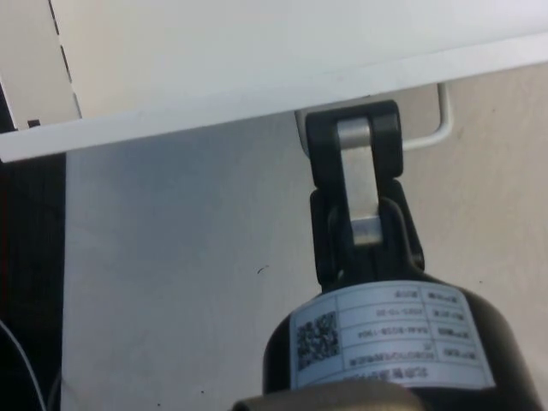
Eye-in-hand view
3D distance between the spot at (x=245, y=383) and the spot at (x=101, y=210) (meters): 0.255
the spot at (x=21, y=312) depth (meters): 1.530
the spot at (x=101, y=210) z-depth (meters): 0.576
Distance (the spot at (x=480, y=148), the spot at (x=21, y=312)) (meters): 1.429
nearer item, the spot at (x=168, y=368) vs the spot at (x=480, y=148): spot at (x=480, y=148)
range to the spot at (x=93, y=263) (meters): 0.593
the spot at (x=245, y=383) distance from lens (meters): 0.604
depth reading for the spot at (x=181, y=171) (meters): 0.554
